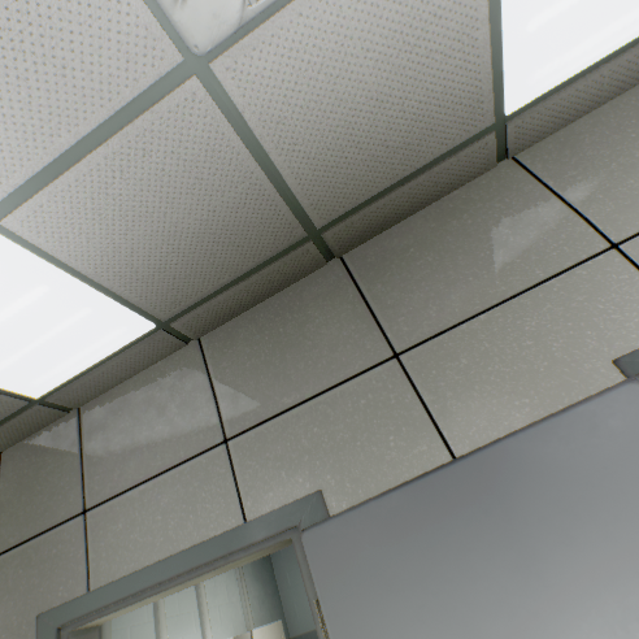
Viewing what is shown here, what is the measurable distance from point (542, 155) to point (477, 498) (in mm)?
1681

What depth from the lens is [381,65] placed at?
5.13ft

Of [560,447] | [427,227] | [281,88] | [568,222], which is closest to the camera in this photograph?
[560,447]

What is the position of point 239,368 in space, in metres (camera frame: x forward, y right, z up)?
(2.31, -0.46, -0.27)

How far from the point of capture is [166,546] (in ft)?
6.68

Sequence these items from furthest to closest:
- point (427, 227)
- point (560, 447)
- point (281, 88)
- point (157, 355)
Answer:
point (157, 355), point (427, 227), point (281, 88), point (560, 447)

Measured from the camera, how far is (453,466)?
4.97ft

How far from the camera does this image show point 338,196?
2005 millimetres

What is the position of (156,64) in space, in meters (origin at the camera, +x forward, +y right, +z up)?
(1.28, -0.53, 0.82)

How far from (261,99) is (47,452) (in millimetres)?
2574

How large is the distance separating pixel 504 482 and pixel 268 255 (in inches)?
56.4

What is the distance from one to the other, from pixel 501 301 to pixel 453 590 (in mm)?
1151

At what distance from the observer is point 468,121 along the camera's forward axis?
75.7 inches

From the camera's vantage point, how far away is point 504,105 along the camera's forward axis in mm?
1941

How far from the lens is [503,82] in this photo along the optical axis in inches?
72.4

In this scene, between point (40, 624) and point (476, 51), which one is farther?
point (40, 624)

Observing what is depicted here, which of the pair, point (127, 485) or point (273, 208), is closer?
point (273, 208)

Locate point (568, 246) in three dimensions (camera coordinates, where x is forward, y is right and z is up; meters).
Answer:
(1.92, 1.08, 0.33)

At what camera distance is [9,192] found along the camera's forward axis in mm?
1425

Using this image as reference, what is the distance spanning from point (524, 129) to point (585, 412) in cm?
141

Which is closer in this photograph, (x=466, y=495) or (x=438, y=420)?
(x=466, y=495)

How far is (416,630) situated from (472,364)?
100 centimetres

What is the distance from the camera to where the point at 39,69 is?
46.4 inches
